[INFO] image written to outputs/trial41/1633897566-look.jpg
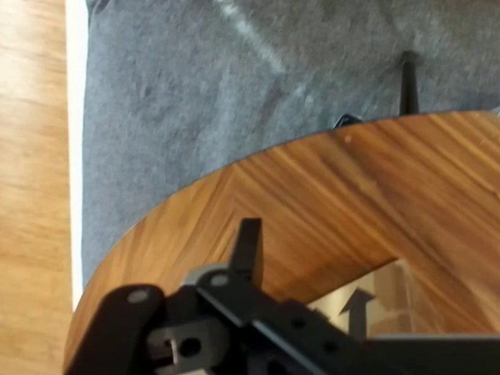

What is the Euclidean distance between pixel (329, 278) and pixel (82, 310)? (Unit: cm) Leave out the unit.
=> 19.3
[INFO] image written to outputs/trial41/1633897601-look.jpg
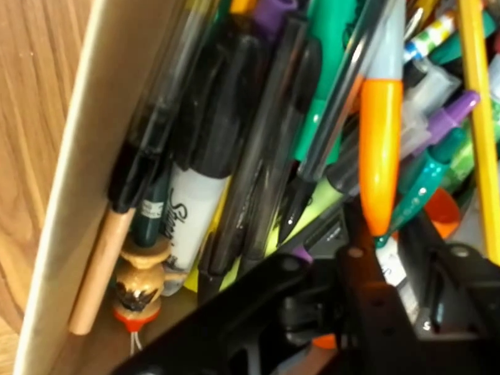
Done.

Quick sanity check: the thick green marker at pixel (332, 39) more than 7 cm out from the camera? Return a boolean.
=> True
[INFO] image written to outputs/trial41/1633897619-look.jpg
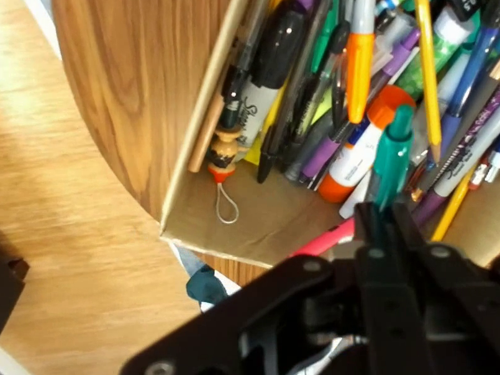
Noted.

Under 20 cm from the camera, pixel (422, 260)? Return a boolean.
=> True
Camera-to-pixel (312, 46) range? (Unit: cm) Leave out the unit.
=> 23.7
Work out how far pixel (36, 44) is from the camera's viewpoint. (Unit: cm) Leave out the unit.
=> 132.1
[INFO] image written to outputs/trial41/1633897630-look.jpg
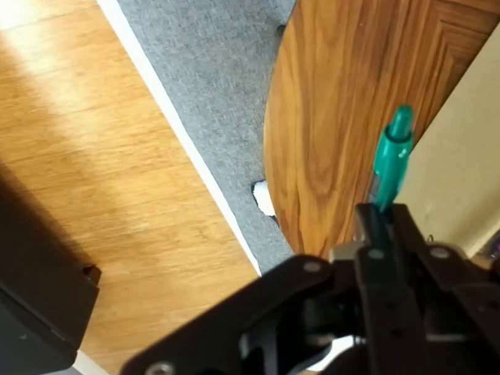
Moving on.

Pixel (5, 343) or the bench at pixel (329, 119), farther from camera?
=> pixel (5, 343)
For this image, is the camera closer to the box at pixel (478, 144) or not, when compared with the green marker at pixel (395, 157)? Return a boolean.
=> False
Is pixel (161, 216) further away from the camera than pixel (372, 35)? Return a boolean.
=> True
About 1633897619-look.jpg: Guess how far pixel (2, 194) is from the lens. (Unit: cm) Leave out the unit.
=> 171.5
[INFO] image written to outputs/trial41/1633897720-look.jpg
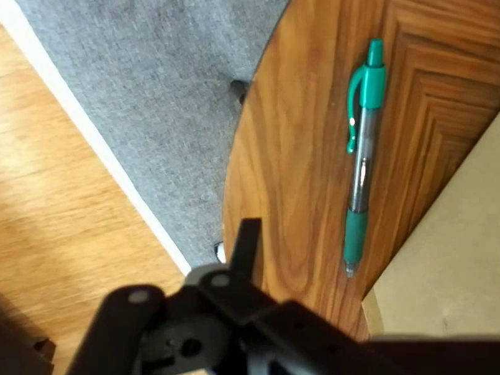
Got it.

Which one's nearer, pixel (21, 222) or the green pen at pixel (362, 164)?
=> green pen at pixel (362, 164)
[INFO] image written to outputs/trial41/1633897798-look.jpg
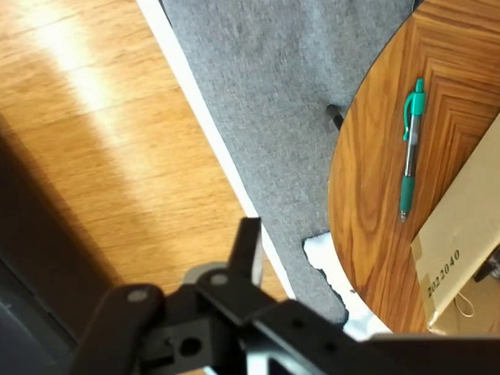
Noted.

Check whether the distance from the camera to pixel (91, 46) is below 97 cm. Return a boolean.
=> False
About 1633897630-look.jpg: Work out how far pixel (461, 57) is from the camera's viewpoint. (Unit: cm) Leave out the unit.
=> 25.2
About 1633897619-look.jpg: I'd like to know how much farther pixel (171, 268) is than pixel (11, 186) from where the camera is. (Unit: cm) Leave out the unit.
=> 27.0
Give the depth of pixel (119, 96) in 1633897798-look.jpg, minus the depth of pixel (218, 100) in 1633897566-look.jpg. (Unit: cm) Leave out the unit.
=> 69.3
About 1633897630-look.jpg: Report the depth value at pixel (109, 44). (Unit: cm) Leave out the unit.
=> 128.5
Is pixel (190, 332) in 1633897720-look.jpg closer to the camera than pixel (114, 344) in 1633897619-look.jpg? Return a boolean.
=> True
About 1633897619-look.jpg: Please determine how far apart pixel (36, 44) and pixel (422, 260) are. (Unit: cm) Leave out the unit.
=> 141.6
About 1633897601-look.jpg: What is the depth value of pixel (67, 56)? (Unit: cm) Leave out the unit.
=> 19.6
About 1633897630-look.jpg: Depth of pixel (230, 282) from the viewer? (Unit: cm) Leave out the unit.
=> 203.9
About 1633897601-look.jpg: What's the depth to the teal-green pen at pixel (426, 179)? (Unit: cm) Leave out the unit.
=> 14.6
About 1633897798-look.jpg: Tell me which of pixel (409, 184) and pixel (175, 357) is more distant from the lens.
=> pixel (409, 184)
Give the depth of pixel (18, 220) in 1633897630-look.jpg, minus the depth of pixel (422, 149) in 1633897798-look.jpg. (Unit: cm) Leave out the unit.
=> 128.9
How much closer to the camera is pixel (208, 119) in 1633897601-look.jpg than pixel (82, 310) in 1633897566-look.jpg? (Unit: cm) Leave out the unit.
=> 23.0
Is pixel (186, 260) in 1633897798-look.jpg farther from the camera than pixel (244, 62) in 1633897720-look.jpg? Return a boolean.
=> True
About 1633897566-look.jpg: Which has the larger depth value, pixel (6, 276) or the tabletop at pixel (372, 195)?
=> pixel (6, 276)
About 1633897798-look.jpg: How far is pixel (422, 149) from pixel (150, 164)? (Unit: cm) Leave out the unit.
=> 130.5
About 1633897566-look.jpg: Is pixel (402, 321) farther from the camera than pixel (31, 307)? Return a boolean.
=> False
